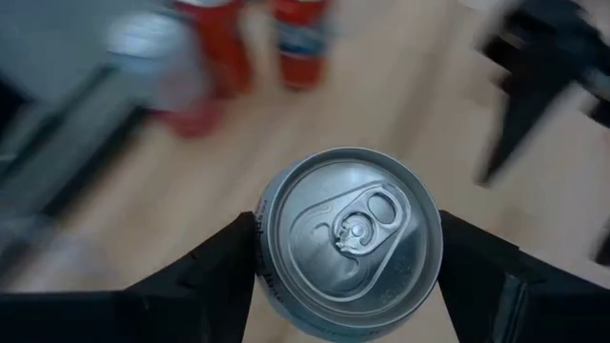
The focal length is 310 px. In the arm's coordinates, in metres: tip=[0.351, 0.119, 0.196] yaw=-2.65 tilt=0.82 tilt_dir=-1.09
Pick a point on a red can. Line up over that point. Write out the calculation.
Red can: pixel (301, 15)
Where the gripper would land: (335, 228)
Offset right in the image ≈ -0.015 m
Offset up in the image ≈ 0.214 m
Image right, in the arm's axes = (cos(yaw), sin(yaw)) = (cos(-2.65), sin(-2.65)) = (-0.882, -0.472)
Image up, in the arm's axes = (-sin(yaw), cos(yaw)) = (0.472, -0.882)
Move = offset right × image right + offset up × image up = -0.015 × (-0.882, -0.472) + 0.214 × (0.472, -0.882) = (0.114, -0.182) m
Target = tip + move = (0.351, 0.119) + (0.114, -0.182) = (0.465, -0.063) m
Length of the move = √(0.114² + (-0.182)²) = 0.215 m
Lined up before moving (within 0.02 m)? 0.215 ≥ 0.02, so no
